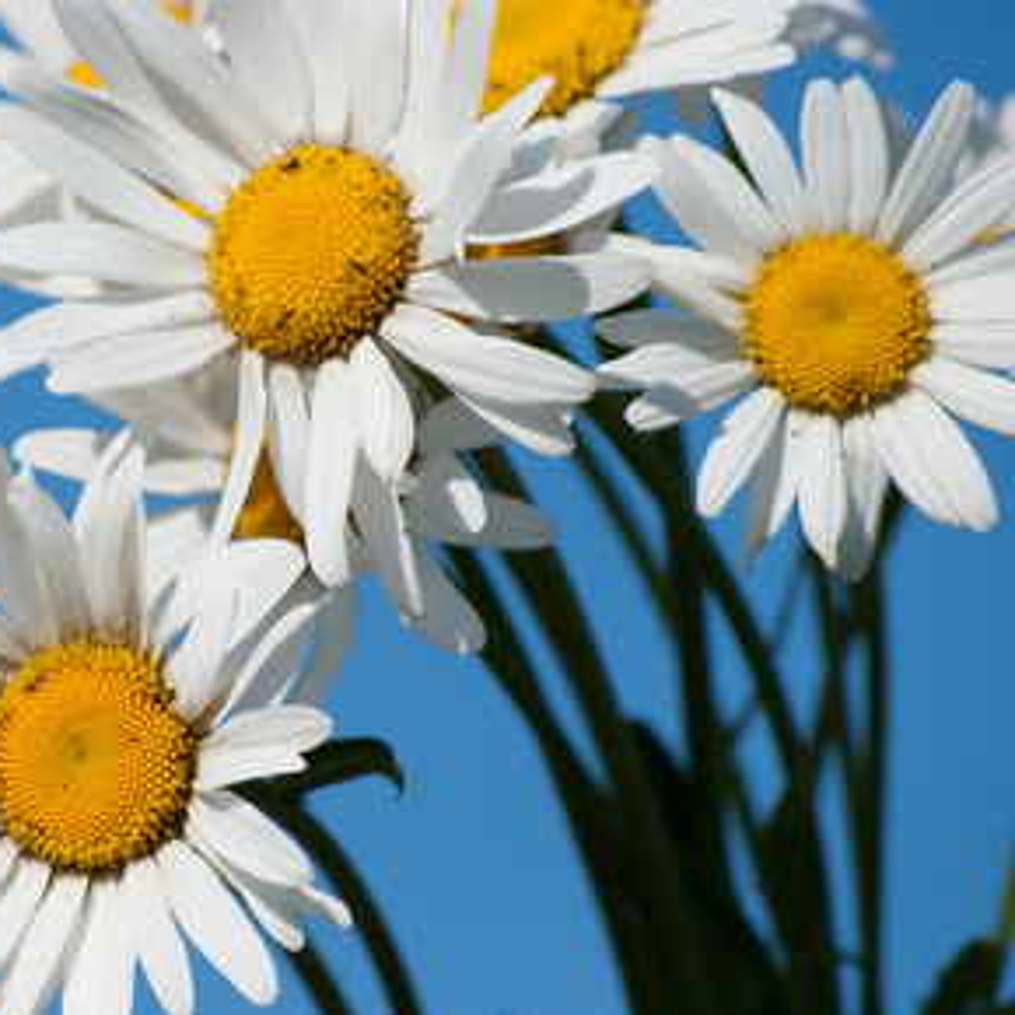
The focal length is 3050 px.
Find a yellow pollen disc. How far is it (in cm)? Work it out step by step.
Location: (89, 757)
Edge pixels: (71, 642), (106, 869)
Span in the image = √((106 − 71)² + (869 − 642)²) = 230 px
Physical span ≈ 2.1 cm
Distance from the camera = focal length × physical span ÷ span in the image = 3050 × 2.1 ÷ 230 = 27.8 cm
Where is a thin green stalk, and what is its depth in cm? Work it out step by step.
Location: (698, 698)
Edge pixels: (673, 435), (719, 887)
Span in the image = √((719 − 673)² + (887 − 435)²) = 454 px
Physical span ≈ 5.2 cm
Distance from the camera = focal length × physical span ÷ span in the image = 3050 × 5.2 ÷ 454 = 34.9 cm
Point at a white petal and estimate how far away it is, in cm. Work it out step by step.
Location: (530, 288)
Edge pixels: (407, 295), (649, 281)
Span in the image = √((649 − 407)² + (295 − 281)²) = 242 px
Physical span ≈ 2.0 cm
Distance from the camera = focal length × physical span ÷ span in the image = 3050 × 2.0 ÷ 242 = 25.2 cm
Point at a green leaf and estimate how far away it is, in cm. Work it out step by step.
Location: (341, 768)
Edge pixels: (274, 782), (393, 754)
Span in the image = √((393 − 274)² + (782 − 754)²) = 122 px
Physical span ≈ 1.1 cm
Distance from the camera = focal length × physical span ÷ span in the image = 3050 × 1.1 ÷ 122 = 27.5 cm
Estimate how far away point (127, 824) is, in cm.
27.3
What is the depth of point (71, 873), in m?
0.276
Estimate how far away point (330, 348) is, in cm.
26.9
